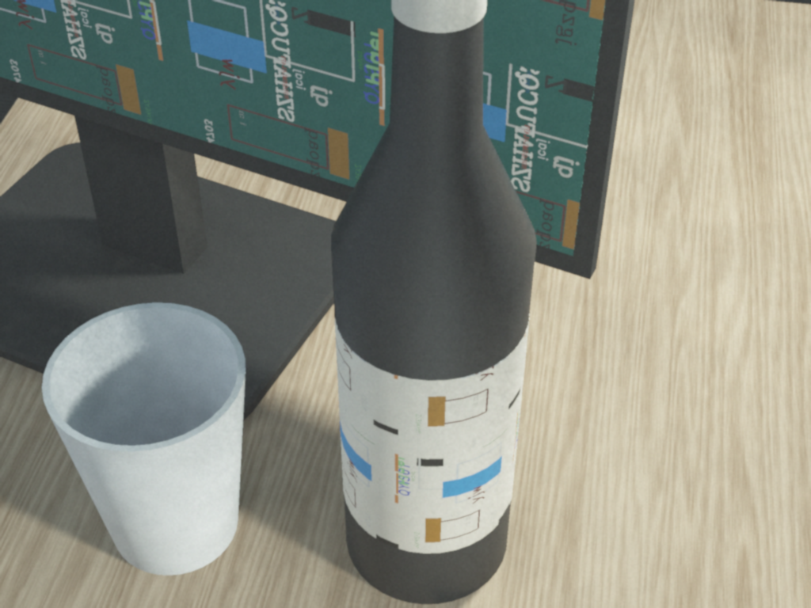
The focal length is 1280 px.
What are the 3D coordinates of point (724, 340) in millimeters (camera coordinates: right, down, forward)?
(173, 20, 696)

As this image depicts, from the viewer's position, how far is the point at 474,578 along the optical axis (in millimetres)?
575

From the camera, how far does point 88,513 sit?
0.613m

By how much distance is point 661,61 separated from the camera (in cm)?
88.7

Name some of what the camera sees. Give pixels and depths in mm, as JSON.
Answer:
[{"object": "cup", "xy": [151, 400], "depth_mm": 595}]

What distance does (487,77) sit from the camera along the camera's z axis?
1.714 feet

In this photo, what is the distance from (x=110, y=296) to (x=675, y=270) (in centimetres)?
31.9

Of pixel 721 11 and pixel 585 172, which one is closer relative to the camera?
pixel 585 172

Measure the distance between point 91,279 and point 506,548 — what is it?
28.1 cm

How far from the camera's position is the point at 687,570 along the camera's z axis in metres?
0.591

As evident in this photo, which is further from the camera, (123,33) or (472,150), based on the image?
(123,33)

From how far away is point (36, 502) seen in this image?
61.8cm

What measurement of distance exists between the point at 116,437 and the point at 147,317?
0.215 ft

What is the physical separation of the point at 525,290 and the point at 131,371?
0.674 feet

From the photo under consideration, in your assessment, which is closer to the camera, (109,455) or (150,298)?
(109,455)

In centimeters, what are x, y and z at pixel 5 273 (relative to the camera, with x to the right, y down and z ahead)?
(-22.3, -1.7, 71.8)

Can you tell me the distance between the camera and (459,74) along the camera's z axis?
1.340 feet

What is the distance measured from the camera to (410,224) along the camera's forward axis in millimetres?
438
